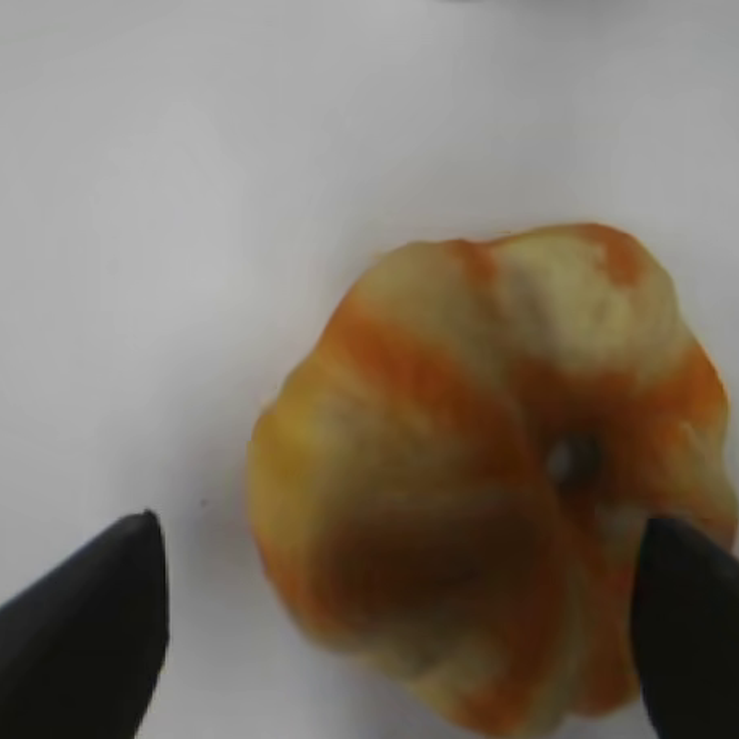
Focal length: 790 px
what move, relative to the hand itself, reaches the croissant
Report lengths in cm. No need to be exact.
Right: 2 centimetres; up: 1 centimetre; forward: 2 centimetres.
